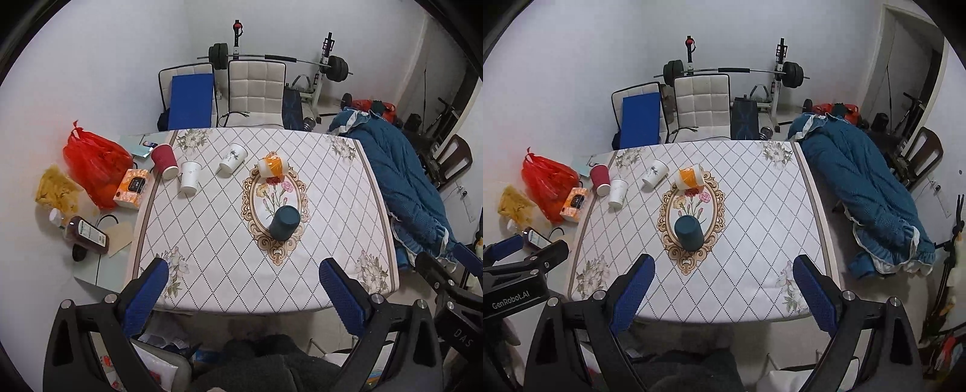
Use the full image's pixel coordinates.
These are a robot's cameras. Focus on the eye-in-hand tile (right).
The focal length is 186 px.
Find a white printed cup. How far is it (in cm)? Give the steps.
Pixel: (655, 175)
Endpoints: (644, 188), (664, 163)
Size in pixels = sqrt((664 - 644)^2 + (188 - 163)^2) = 32 px
True size ≈ 11.5 cm
Distance = focal length * true size / size in pixels = 186 * 11.5 / 32 = 66.8 cm
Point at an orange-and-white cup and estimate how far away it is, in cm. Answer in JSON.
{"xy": [690, 178], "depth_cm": 58.0}
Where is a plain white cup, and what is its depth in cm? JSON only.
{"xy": [618, 192], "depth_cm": 59.5}
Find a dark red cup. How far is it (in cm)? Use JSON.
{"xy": [600, 179], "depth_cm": 60.0}
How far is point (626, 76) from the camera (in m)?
1.16
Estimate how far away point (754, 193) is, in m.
0.61
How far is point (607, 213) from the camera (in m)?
0.57
